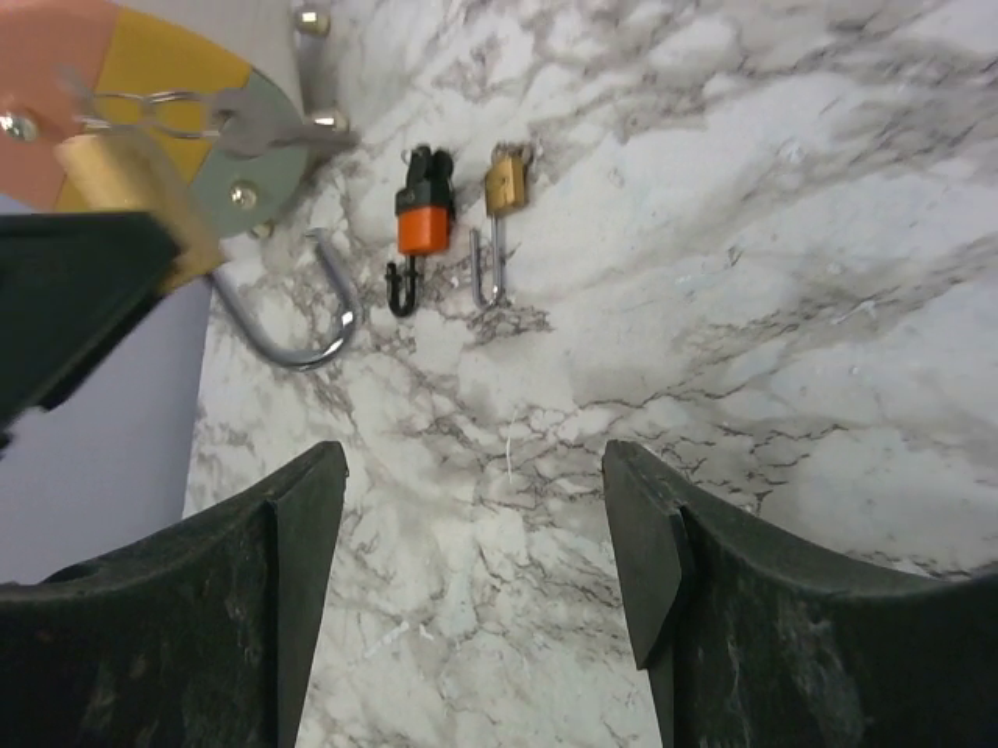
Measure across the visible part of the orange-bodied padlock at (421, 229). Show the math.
Real size ~ 10.7 cm
Edge pixels: (411, 313), (432, 151)
Size in pixels = sqrt((432 - 411)**2 + (313 - 151)**2) = 163 px
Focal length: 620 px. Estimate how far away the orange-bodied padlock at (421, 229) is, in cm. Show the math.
Distance from the camera = focal length * real size / size in pixels = 620 * 10.7 / 163 = 40.7 cm
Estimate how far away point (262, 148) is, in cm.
48.3
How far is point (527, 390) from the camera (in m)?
0.338
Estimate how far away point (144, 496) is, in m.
0.744
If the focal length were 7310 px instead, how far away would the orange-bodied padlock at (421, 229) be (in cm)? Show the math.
Distance from the camera = focal length * real size / size in pixels = 7310 * 10.7 / 163 = 479.9 cm
